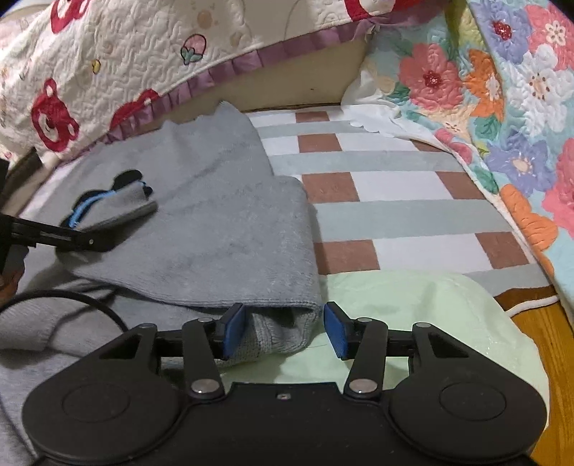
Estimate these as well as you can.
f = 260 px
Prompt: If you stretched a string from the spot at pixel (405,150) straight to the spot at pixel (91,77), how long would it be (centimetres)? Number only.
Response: 78.1

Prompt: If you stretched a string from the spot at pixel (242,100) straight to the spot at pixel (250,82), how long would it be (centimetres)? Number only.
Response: 5.2

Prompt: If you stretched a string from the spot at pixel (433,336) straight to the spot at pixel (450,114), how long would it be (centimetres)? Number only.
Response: 57.5

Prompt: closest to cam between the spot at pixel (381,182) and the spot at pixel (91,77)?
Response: spot at pixel (381,182)

